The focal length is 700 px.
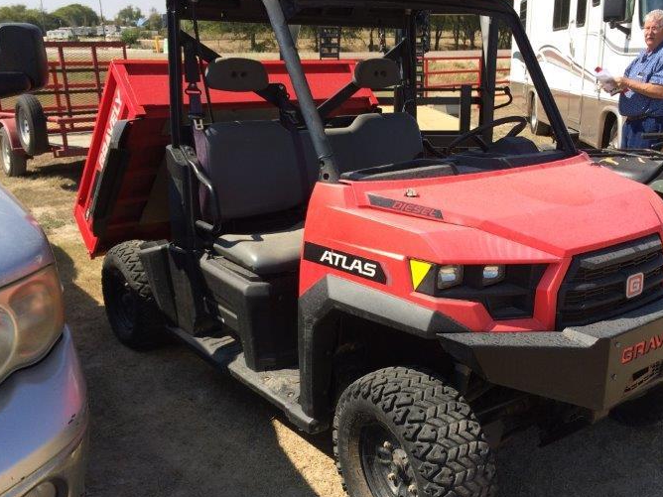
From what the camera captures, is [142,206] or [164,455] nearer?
[164,455]

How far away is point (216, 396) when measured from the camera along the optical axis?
3.89 metres

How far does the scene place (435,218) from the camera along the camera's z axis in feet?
7.98

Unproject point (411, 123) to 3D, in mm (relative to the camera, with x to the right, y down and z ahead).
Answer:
(452, -706, 3959)

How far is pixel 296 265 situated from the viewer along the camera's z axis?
123 inches

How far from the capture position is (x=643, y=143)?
6.01 meters

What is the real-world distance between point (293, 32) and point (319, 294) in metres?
1.13

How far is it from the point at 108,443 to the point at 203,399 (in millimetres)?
580

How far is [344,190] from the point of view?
2.63 m

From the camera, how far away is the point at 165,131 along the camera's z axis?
4.47 metres

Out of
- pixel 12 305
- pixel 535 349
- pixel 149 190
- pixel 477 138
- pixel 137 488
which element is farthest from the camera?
pixel 149 190

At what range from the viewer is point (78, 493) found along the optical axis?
2.02m

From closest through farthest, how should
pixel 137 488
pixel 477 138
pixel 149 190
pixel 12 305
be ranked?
1. pixel 12 305
2. pixel 137 488
3. pixel 477 138
4. pixel 149 190

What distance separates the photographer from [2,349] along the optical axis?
1.85 metres

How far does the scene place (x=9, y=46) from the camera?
2.45 m

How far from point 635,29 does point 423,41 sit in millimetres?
3338

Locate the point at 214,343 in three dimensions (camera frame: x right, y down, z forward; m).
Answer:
(-0.60, 0.49, 3.64)

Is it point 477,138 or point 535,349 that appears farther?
point 477,138

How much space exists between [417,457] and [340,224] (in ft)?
2.87

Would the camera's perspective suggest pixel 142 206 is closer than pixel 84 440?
No

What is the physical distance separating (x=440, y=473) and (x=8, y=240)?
4.92ft

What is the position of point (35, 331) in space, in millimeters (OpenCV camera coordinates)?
(-806, 227, 1937)

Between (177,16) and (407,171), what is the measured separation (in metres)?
1.44
